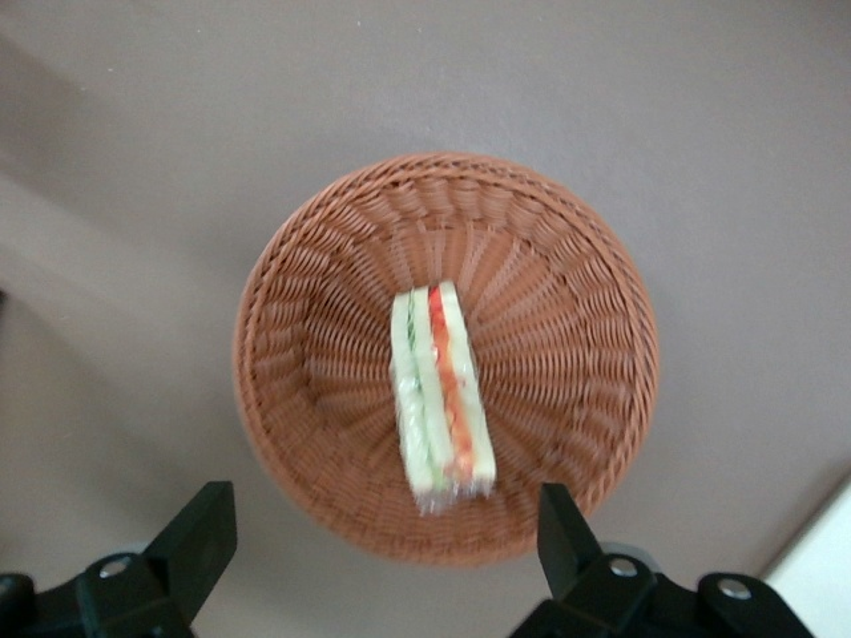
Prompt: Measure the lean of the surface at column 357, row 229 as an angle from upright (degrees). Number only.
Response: 32

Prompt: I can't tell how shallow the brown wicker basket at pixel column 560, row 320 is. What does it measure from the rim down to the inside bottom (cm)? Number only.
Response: 4.4

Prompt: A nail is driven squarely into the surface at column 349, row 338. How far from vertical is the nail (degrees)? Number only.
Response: 5

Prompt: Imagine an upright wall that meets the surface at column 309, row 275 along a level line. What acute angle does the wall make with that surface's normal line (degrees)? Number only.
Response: 61

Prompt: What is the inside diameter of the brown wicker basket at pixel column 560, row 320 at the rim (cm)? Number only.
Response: 27.3

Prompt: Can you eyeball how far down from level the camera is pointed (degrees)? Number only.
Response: 80

